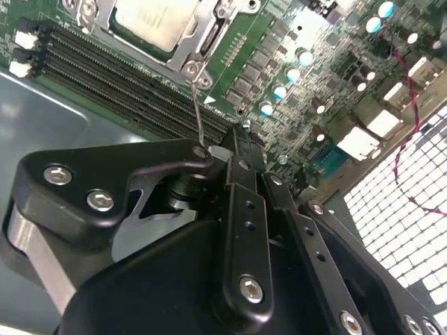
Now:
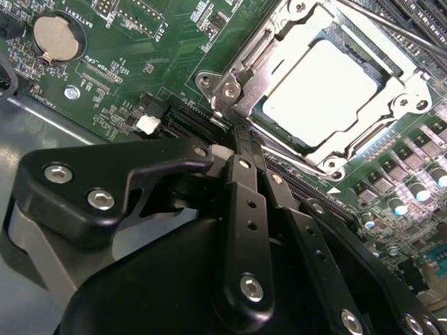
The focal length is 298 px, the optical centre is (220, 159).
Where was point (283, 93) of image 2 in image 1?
[128, 3]
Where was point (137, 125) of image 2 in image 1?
[16, 41]
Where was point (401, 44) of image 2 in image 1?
out of view
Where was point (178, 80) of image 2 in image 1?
[51, 5]
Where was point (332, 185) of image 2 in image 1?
[205, 94]
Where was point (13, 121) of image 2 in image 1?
out of view
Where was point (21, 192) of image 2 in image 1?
on the gripper
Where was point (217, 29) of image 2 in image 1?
out of view
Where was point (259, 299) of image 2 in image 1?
on the gripper
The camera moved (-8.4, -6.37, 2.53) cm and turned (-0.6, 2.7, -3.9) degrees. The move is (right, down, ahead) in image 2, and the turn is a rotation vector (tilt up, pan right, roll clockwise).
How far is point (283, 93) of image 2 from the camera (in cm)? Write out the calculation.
Match in image 1: (128, 3)
Lens distortion: small
With the camera's turn undone = (128, 3) rotated by (0.6, -2.7, 3.9) degrees = (123, -10)
Parallax in x = 123 − 283 = -160 px
Pixels from centre = 123 − 220 = -97 px
Depth = (focal length × move right − pixels from centre × move ahead) / parallax = (298 × (-8.4) − (-97) × 2.53) / (-160) = (-2503.2 − (-245.41)) / (-160) = -2257.79 / (-160) = 14.1 cm
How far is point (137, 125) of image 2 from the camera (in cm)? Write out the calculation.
Match in image 1: (16, 41)
Lens distortion: small
With the camera's turn undone = (16, 41) rotated by (0.6, -2.7, 3.9) degrees = (3, 19)
Parallax in x = 3 − 137 = -134 px
Pixels from centre = 3 − 220 = -217 px
Depth = (focal length × move right − pixels from centre × move ahead) / parallax = (298 × (-8.4) − (-217) × 2.53) / (-134) = (-2503.2 − (-549.01)) / (-134) = -1954.19 / (-134) = 14.6 cm
